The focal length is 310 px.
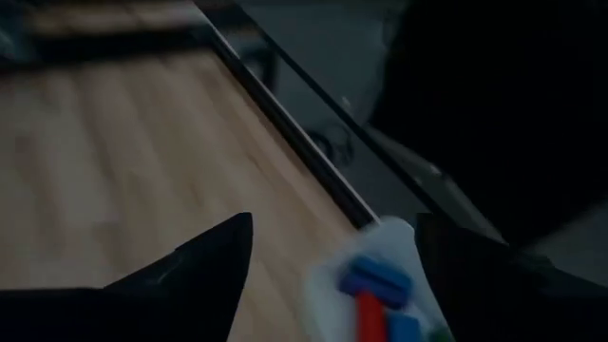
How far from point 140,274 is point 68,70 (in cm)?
56.9

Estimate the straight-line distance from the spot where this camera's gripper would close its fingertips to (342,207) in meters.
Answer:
0.314

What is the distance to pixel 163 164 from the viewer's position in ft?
1.329

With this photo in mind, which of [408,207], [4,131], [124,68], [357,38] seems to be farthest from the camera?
[357,38]

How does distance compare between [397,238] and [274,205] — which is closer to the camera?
[397,238]

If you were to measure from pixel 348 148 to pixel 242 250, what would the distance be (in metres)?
1.695

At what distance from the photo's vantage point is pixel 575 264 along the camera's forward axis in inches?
62.55

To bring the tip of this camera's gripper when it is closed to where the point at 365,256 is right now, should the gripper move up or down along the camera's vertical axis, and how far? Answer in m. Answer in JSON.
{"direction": "down", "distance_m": 0.074}

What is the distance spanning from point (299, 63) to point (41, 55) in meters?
1.909

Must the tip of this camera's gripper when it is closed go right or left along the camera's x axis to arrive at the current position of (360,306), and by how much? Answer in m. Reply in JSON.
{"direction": "right", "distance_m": 0.044}

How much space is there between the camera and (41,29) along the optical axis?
0.507 meters

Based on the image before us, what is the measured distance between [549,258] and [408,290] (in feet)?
5.668

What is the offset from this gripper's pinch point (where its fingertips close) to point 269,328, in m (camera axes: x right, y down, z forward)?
(-0.048, 0.139, 0.199)

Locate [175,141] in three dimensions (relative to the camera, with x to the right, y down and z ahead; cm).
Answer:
(-18.7, -4.4, 43.5)

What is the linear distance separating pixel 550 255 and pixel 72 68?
2.080m

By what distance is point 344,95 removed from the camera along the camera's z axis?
6.863 ft

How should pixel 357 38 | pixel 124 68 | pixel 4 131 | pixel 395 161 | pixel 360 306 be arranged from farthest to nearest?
1. pixel 357 38
2. pixel 395 161
3. pixel 124 68
4. pixel 4 131
5. pixel 360 306

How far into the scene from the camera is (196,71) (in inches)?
21.49

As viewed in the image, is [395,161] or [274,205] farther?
[395,161]

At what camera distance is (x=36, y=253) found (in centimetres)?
30.5

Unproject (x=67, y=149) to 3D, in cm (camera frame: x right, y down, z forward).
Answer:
(-30.5, -2.8, 38.8)

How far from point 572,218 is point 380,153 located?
0.902 meters

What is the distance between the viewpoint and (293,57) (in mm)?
2263

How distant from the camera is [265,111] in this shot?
0.509 metres

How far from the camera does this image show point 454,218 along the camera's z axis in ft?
5.124

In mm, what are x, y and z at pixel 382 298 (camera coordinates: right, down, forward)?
(79, 133, 322)

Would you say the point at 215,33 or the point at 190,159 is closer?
the point at 190,159
